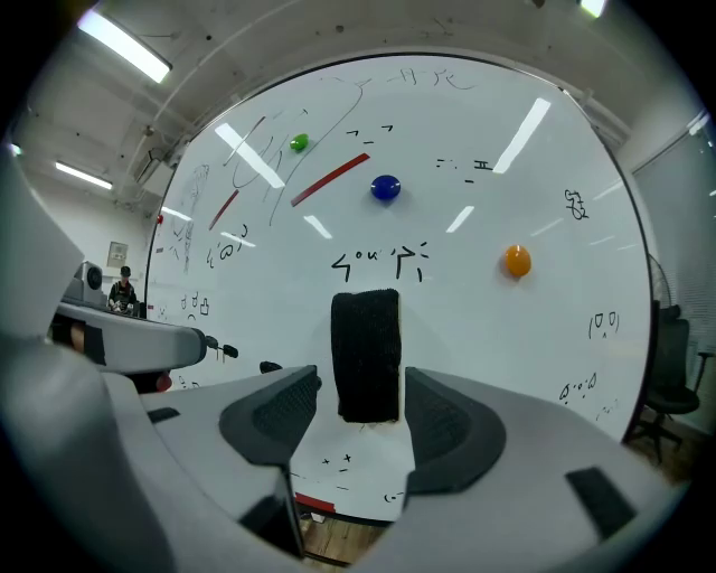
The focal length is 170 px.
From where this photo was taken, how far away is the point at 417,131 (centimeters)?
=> 16.0 cm.
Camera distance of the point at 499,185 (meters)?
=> 0.136 m.
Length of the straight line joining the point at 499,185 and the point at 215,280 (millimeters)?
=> 380 mm.
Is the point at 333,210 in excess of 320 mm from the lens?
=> No.
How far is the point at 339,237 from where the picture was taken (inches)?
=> 6.5 in.
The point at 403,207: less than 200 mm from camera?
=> Yes.
